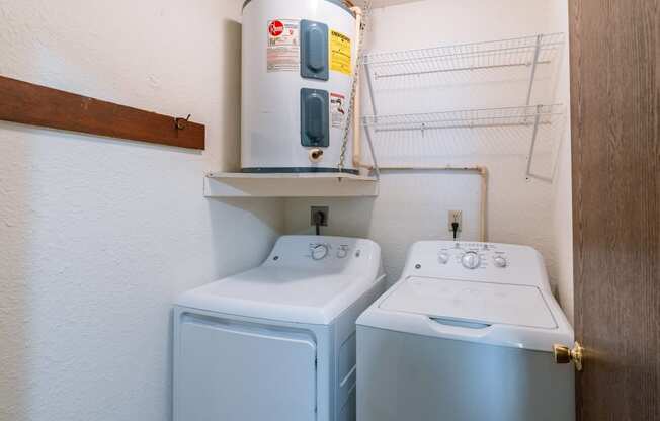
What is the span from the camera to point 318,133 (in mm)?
1451

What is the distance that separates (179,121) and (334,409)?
3.83 ft

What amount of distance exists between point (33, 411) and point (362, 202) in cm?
159

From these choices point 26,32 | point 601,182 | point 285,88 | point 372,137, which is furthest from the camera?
point 372,137

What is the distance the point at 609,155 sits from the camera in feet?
1.90

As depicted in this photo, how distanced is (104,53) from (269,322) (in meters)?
1.01

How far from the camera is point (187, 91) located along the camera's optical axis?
1.43 m

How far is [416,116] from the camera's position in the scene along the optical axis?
6.35 feet

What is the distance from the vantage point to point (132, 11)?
1.19 m

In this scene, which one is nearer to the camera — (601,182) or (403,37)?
(601,182)

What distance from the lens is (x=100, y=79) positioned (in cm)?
111

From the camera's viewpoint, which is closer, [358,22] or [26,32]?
[26,32]

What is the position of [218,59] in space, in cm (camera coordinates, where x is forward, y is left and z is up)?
(159, 50, 68)

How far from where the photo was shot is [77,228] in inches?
41.1

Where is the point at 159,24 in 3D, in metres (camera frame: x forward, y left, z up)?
(1.30, 0.62, 0.68)

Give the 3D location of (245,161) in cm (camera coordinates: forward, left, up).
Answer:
(154, 36, 21)

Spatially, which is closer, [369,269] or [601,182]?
[601,182]

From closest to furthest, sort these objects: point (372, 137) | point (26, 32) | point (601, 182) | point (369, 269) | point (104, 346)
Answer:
point (601, 182) < point (26, 32) < point (104, 346) < point (369, 269) < point (372, 137)

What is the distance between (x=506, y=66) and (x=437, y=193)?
0.70 metres

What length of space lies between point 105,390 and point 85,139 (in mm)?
784

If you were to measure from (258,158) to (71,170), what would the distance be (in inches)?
25.8

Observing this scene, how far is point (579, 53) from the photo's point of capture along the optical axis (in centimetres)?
74

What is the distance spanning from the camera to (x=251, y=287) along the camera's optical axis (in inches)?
56.7
